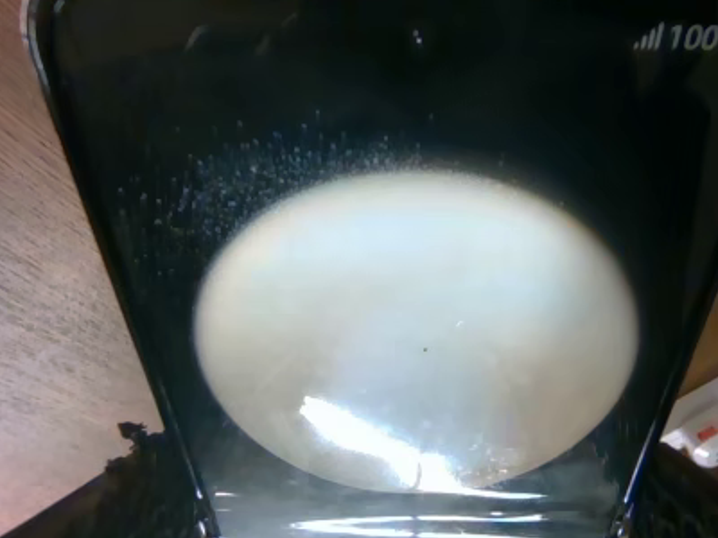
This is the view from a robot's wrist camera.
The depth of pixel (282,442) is 0.087 m.
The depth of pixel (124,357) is 0.297 m.
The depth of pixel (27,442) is 0.322 m.
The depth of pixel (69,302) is 0.265 m.
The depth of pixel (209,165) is 0.066 m.
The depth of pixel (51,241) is 0.242 m.
